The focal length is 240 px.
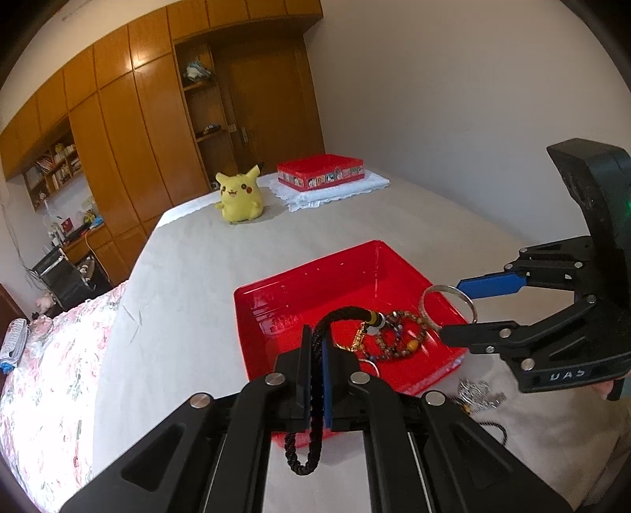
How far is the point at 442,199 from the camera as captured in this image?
2.107 ft

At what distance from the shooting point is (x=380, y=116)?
56.97 inches

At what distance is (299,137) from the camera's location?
8.114 ft

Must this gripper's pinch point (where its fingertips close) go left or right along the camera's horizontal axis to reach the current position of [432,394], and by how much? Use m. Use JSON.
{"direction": "right", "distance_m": 0.038}

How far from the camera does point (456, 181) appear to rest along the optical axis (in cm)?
110.9

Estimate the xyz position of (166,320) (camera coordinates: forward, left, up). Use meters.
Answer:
(0.405, 0.294, -0.102)

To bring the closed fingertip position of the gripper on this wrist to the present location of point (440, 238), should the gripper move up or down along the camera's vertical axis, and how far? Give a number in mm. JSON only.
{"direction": "up", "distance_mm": 100}

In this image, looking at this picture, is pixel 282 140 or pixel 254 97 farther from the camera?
pixel 282 140

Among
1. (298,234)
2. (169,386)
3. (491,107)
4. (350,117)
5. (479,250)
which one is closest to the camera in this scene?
(169,386)

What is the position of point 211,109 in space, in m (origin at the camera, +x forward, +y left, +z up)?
(1.714, 0.955, 1.454)

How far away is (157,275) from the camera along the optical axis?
0.543 meters

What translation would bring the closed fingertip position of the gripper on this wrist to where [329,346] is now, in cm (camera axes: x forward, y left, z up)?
(-3.1, -0.6, 0.2)

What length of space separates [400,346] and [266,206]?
620mm

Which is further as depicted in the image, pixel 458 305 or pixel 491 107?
pixel 491 107

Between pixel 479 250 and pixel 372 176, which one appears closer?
pixel 479 250

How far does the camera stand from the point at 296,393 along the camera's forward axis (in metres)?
0.074

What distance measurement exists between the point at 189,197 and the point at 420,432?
7.314 ft

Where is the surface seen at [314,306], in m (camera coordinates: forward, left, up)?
(0.387, 0.002, -0.061)

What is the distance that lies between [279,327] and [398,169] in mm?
1577

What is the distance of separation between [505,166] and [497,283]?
1045 millimetres

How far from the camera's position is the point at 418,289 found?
0.322 metres

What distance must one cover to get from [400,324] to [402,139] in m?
1.478

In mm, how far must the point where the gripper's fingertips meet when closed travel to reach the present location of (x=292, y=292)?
254

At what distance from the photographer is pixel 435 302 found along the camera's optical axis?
0.947 feet

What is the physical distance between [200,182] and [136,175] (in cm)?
60.7

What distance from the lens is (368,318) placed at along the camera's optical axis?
0.452ft

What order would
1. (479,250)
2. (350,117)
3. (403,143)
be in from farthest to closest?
(350,117)
(403,143)
(479,250)
